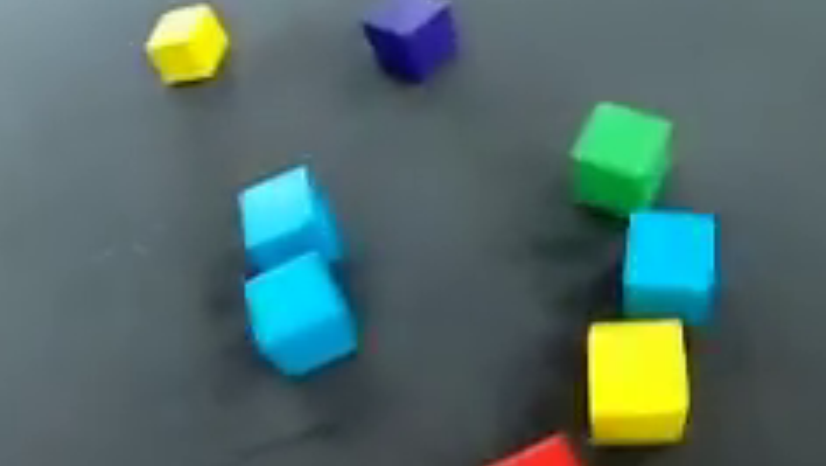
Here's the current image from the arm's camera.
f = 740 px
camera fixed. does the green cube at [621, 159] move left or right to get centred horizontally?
Left.

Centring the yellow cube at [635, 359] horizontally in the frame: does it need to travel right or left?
Left.

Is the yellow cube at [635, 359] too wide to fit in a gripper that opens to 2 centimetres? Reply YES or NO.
YES.

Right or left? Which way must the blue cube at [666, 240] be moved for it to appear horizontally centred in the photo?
Left.

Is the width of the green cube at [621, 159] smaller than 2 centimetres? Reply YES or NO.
NO.

